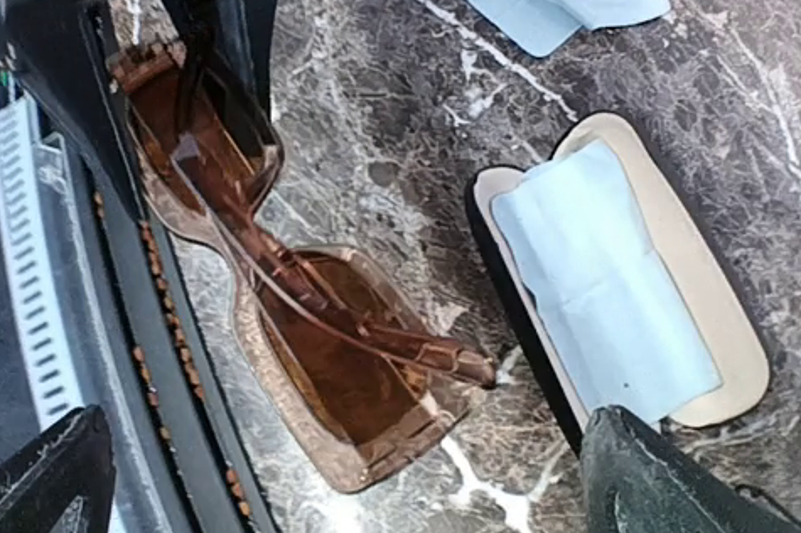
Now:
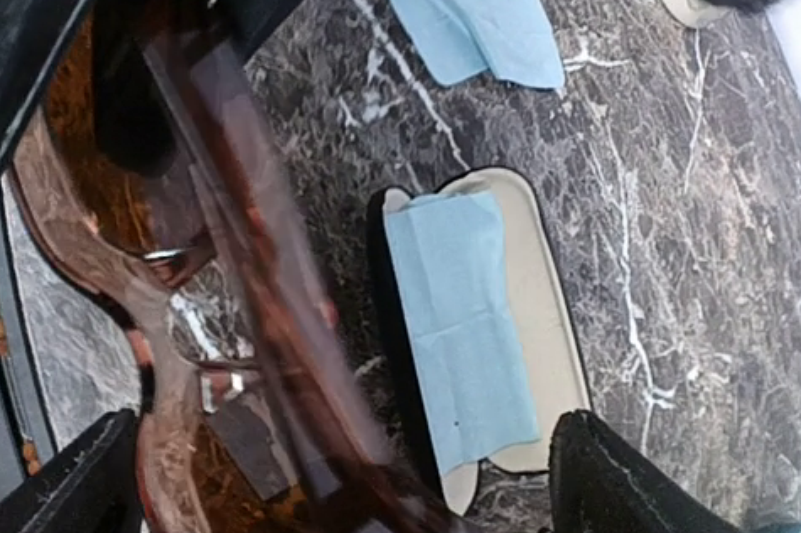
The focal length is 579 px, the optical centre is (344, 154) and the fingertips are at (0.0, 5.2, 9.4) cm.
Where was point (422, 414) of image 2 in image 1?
[560, 391]
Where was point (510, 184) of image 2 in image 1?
[614, 127]
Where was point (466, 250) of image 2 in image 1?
[589, 206]
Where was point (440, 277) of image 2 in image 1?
[567, 240]
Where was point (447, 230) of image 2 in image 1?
[564, 192]
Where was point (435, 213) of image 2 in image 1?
[549, 179]
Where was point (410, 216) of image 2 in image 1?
[527, 190]
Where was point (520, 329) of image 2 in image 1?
[673, 273]
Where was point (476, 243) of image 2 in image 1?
[599, 196]
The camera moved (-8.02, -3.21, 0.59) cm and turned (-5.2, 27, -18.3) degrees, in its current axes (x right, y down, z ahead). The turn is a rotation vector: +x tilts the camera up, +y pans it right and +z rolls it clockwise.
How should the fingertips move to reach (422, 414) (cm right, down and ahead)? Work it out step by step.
Match in image 1: (560, 391)
Lens distortion: large, but it mostly cancels out here
Corrected for the turn = (560, 391) rotated by (5.2, -27, 18.3) degrees = (208, 335)
Disparity in x = 208 - 422 = -214 px
Pixels from centre = 208 - 344 = -136 px
Depth = (focal length * move right - pixels from centre * move ahead) / disparity = (579 * (-8.02) - (-136) * 0.59) / (-214) = (-4643.58 - (-80.24)) / (-214) = -4563.34 / (-214) = 21.3 cm
Right of the camera: about 3.1 cm
Down from the camera: about 10.3 cm
Offset = (right, down, depth) - fingertips = (3.1, 10.3, 21.3) - (0.0, 5.2, 9.4) = (3.1, 5.1, 11.9) cm
Between the fingers? no
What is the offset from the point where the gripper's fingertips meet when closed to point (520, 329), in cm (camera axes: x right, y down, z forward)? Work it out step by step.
Match in image 1: (673, 273)
Lens distortion: too large to triangulate
Estimated depth: about 27.6 cm
Right of the camera: about 8.9 cm
Down from the camera: about 8.9 cm
Offset = (right, down, depth) - fingertips = (8.9, 8.9, 27.6) - (0.0, 5.2, 9.4) = (8.9, 3.7, 18.2) cm
Between the fingers? no
